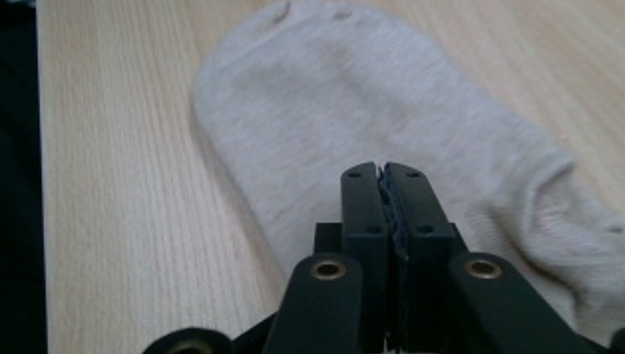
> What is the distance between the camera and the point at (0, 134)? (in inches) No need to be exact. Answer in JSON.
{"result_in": 8}
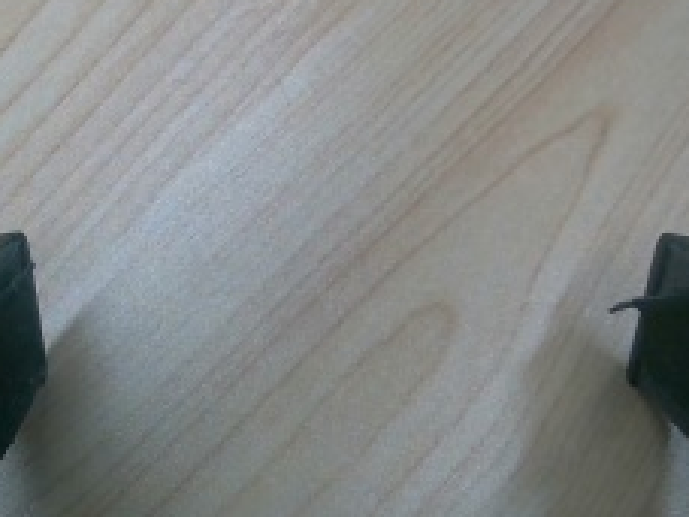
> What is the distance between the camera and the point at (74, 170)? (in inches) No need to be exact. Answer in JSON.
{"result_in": 4}
